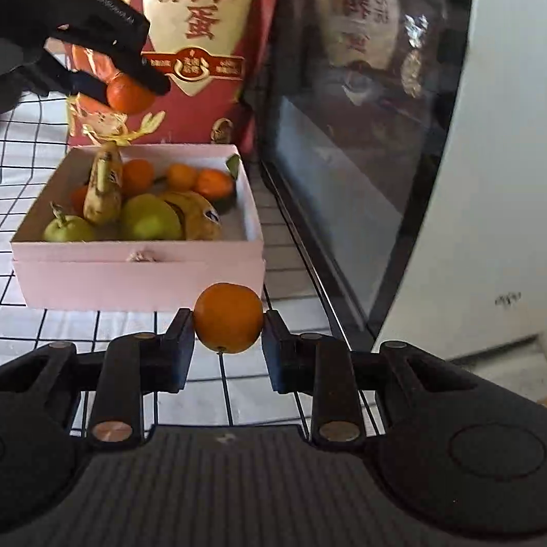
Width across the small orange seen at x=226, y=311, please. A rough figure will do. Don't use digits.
Twenty-two millimetres
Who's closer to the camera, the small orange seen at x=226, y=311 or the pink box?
The small orange
